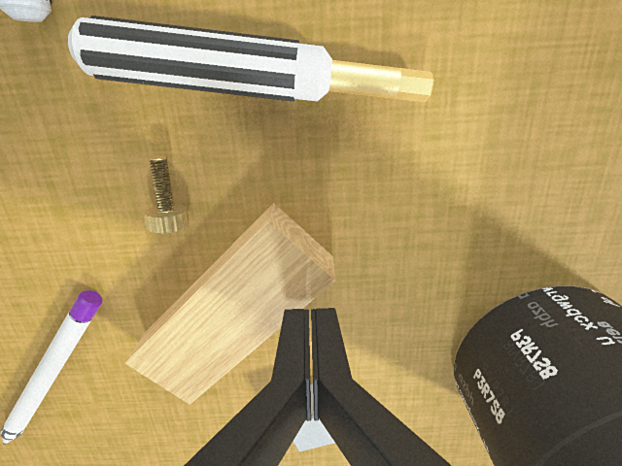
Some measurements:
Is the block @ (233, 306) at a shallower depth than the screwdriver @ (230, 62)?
No.
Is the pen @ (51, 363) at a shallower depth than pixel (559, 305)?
No.
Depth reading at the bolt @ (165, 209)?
12.1 centimeters.
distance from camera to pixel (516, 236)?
13.5 centimeters.
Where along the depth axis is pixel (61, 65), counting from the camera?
11.2 centimeters.
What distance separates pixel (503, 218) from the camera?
13.2 centimeters.
